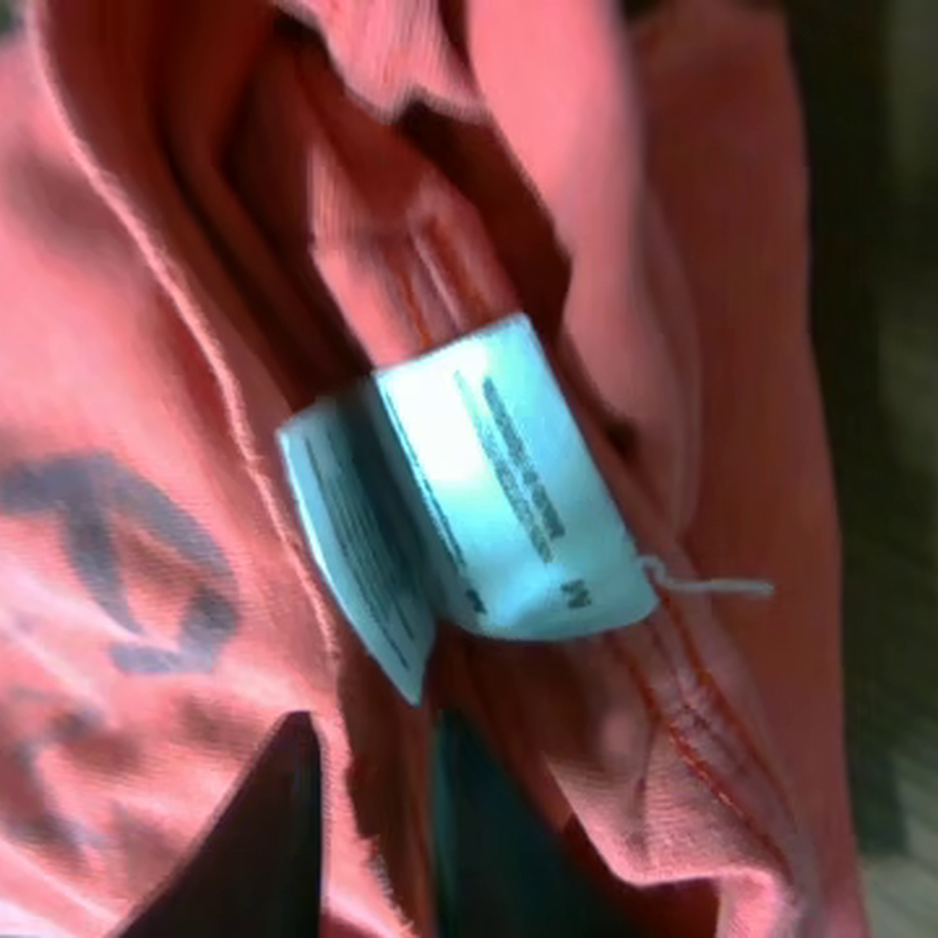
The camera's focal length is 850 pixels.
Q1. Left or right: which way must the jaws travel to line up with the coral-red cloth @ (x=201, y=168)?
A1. Relative to my fingers, the coral-red cloth @ (x=201, y=168) is on my left.

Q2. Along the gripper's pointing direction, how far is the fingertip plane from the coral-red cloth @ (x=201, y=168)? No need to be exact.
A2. In the gripper's forward direction, the gap from the tips to the coral-red cloth @ (x=201, y=168) measures 4 cm.

